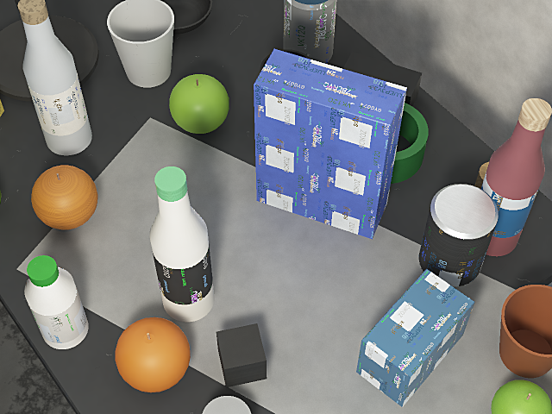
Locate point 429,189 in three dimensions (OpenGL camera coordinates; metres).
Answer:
(0.194, 0.022, -1.166)

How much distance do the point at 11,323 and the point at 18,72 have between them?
0.859 metres

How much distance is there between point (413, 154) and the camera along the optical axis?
113.7 centimetres

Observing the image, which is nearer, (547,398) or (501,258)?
(547,398)

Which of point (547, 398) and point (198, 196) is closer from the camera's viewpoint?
point (547, 398)

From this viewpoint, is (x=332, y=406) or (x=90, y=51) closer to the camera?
(x=332, y=406)

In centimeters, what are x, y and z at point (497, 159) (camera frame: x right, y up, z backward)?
(23.9, 5.1, -100.1)

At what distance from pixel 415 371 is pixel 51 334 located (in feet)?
1.289

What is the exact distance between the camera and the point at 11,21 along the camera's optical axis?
134.0 centimetres

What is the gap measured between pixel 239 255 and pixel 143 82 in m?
0.303

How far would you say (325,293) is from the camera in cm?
107.8

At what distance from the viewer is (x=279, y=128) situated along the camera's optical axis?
1024 mm

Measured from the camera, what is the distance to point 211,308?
3.498 ft

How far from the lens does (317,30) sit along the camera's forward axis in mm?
1222

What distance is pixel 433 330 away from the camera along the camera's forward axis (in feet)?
3.161

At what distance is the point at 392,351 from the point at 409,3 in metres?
0.735

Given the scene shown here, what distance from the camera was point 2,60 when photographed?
1.269 m
